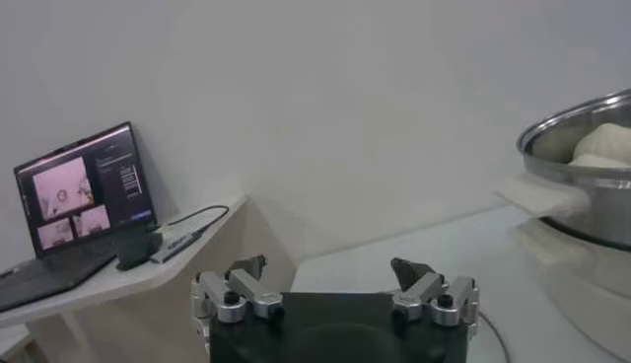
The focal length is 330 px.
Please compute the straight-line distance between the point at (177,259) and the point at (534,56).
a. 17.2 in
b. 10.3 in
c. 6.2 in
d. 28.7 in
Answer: d.
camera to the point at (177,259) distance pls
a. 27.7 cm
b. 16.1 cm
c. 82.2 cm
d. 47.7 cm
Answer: d.
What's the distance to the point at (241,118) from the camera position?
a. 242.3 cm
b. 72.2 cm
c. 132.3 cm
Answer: b.
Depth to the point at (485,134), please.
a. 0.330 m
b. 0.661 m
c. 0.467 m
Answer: b.
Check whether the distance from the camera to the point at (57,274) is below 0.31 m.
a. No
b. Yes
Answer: a.
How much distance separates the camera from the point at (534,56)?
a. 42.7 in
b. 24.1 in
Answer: b.
